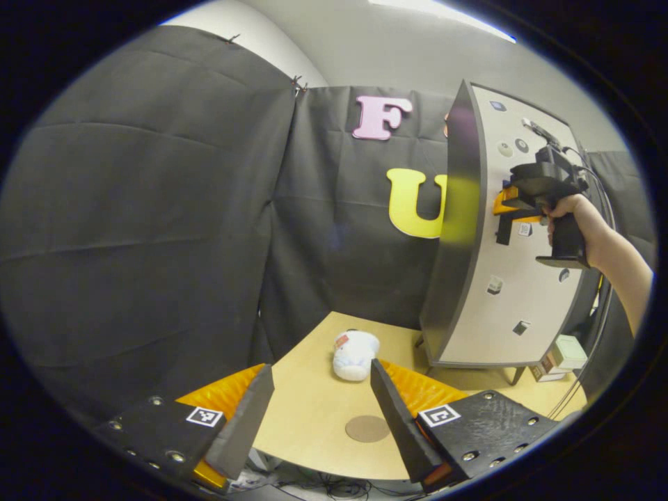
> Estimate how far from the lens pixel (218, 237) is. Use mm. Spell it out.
Seven hundred fifty-eight millimetres
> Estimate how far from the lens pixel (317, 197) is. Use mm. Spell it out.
One thousand eighteen millimetres
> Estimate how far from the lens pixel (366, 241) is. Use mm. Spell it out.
Nine hundred eighty-four millimetres
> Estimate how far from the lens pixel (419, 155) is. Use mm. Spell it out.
Nine hundred ten millimetres
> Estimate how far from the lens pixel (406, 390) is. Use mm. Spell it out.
One hundred millimetres
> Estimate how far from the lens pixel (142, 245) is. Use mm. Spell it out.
Four hundred eighty-six millimetres
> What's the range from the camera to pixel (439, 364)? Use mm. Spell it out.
Four hundred fifty-one millimetres
